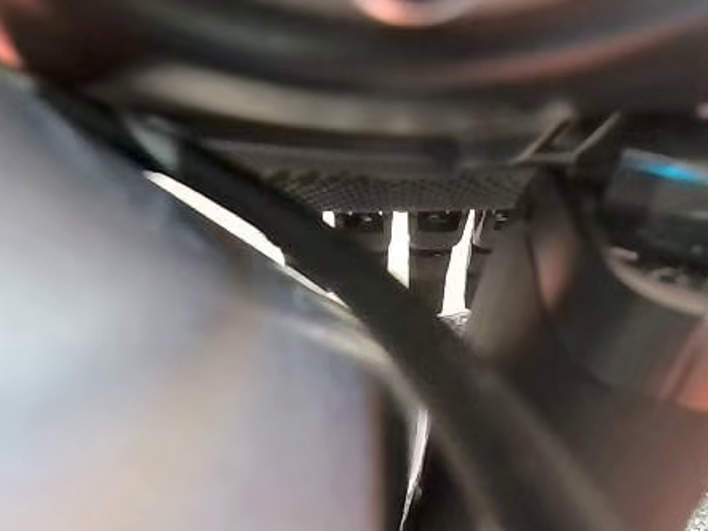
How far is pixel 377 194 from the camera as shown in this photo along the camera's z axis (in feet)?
0.259

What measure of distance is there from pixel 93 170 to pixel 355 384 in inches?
1.68

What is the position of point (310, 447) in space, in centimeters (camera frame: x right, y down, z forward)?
(-0.6, 2.6, 6.7)

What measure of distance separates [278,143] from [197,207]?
1.4 centimetres

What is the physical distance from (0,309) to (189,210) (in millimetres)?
24

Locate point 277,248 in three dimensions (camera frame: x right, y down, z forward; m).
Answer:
(-0.010, -0.002, 0.070)

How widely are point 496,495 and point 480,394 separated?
0.037ft

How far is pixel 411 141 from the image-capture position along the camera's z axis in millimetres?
65

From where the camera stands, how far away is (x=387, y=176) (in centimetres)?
7.4

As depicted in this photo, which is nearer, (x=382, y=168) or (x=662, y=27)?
(x=662, y=27)

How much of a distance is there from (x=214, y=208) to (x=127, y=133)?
0.043 feet

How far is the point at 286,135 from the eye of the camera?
0.217 feet

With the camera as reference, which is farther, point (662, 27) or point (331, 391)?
point (331, 391)

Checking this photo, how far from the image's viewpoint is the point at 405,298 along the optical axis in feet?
0.207

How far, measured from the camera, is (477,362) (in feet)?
0.191

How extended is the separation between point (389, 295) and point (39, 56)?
0.047m

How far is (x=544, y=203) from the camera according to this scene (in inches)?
2.39

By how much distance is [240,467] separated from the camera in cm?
6.0

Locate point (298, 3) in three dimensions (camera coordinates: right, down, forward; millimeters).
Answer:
(-5, -24, 50)

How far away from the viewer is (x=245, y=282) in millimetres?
66
